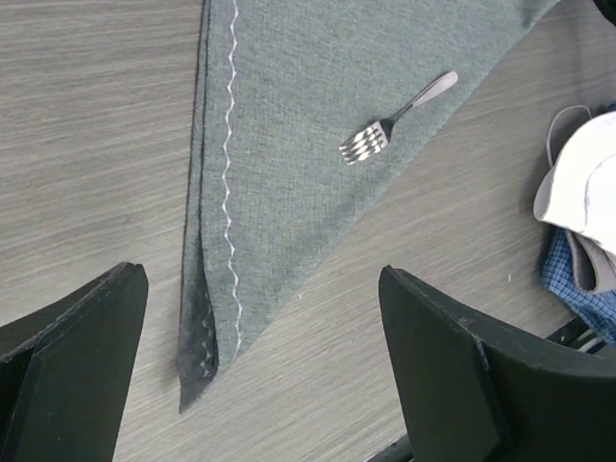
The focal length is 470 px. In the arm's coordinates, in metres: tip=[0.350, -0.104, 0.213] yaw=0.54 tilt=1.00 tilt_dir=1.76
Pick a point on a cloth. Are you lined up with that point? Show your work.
Cloth: pixel (331, 25)
Going straight down, the gripper lands at: (126, 250)
Offset right in the picture: about 0.167 m
Offset up in the picture: about 0.189 m
Picture right, in the arm's axes = (cos(yaw), sin(yaw)) = (cos(0.54), sin(0.54)) = (0.858, 0.514)
Picture up, in the arm's axes = (-sin(yaw), cos(yaw)) = (-0.514, 0.858)
Move = offset right * picture right + offset up * picture up = 0.167 * (0.858, 0.514) + 0.189 * (-0.514, 0.858) = (0.046, 0.248) m
Goal = tip + move = (0.350, -0.104) + (0.046, 0.248) = (0.396, 0.144) m
Distance to move = sqrt(0.046^2 + 0.248^2) = 0.252 m
Lined up (within 0.02 m)? 0.252 >= 0.02, so no
